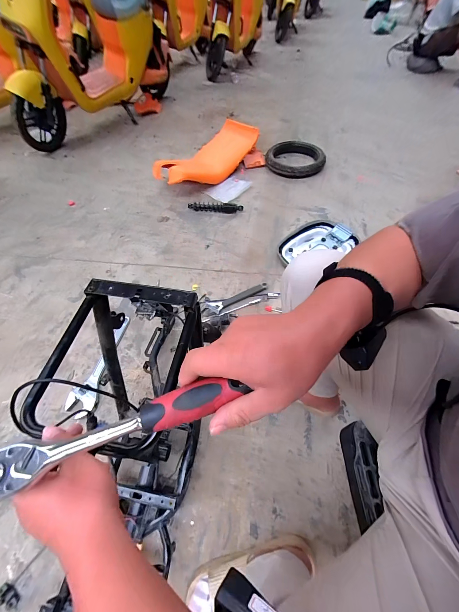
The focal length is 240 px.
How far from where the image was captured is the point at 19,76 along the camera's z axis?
4.076ft

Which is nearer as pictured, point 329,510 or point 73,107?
point 329,510

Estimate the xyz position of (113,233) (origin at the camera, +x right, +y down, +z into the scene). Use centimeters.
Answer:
(-56.8, -35.6, 116.1)

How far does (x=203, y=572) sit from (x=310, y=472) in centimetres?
32.8

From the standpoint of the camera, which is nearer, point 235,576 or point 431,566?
point 235,576

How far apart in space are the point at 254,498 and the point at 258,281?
27.85 inches

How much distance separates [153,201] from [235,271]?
0.65 m

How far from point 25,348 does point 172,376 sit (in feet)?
2.63

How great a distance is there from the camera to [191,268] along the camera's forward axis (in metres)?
1.05

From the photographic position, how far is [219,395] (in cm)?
21.4

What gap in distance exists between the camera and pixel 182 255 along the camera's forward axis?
1.09 metres

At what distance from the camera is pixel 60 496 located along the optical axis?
0.21m

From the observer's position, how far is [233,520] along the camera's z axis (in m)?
0.59

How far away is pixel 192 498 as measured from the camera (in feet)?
1.99

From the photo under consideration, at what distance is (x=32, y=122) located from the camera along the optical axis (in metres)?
1.46

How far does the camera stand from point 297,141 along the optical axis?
155.8cm

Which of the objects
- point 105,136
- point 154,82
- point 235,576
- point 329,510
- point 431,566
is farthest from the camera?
point 154,82

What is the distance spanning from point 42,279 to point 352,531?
4.396 ft

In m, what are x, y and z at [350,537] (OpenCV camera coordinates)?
(0.280, 0.537, 0.551)

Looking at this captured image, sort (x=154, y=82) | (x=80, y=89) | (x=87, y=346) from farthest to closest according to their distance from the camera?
1. (x=154, y=82)
2. (x=80, y=89)
3. (x=87, y=346)

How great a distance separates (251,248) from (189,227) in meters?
0.33

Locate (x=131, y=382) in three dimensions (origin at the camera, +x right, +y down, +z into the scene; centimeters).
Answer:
(-32.2, 25.3, 78.1)

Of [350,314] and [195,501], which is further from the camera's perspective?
[195,501]
